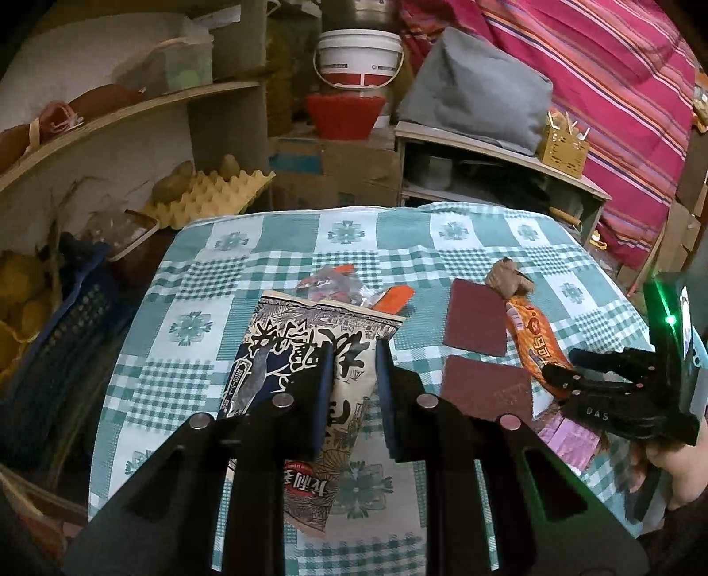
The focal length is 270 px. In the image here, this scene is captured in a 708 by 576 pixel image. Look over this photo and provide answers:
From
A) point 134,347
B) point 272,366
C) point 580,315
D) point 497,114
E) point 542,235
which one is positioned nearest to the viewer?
point 272,366

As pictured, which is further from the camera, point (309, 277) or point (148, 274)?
point (148, 274)

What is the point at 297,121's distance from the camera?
34.62 inches

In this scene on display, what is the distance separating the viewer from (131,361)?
19.6 cm

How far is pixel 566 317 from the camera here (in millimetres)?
265

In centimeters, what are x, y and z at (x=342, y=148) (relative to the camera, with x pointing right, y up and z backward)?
(-3.0, 34.1, -63.7)

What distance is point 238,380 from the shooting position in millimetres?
122

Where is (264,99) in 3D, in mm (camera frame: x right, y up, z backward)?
(-225, 462, -552)

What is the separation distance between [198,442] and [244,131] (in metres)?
0.754

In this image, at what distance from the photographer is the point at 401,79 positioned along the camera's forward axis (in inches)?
30.95

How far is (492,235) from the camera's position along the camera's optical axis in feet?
1.283

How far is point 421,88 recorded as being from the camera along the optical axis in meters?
0.738

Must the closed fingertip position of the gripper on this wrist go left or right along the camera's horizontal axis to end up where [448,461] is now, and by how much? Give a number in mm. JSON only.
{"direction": "right", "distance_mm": 22}

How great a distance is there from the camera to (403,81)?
790 mm

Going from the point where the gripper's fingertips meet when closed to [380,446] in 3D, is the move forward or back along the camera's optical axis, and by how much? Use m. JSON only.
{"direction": "forward", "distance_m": 0.039}

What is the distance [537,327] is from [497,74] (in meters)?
0.784

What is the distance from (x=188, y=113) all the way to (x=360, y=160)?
549 mm

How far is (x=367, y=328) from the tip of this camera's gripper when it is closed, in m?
0.015

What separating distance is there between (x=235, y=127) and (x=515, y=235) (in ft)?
2.349

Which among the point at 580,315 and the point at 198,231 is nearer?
the point at 580,315

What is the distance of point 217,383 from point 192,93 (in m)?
0.469

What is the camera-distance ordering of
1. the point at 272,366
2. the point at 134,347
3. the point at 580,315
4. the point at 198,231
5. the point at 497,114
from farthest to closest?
1. the point at 497,114
2. the point at 198,231
3. the point at 580,315
4. the point at 134,347
5. the point at 272,366

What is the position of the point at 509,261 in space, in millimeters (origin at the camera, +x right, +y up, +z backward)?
(170, 23, -263)

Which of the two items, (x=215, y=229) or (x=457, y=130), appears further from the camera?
(x=457, y=130)

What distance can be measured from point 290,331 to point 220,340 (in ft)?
0.455

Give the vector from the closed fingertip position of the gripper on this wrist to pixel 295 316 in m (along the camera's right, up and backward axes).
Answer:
(-0.030, 0.017, -0.008)

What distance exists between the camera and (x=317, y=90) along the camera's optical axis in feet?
2.558
